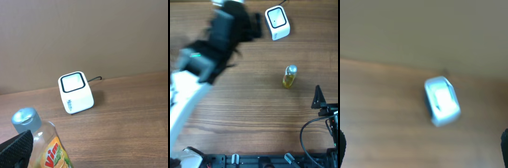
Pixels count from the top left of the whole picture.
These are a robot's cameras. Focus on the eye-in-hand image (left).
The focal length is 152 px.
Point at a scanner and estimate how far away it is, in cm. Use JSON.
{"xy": [76, 92], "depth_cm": 45.2}
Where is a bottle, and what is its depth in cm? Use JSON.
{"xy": [44, 143], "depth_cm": 20.4}
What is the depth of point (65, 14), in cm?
54.4
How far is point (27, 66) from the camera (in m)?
0.656
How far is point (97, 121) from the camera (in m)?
0.409
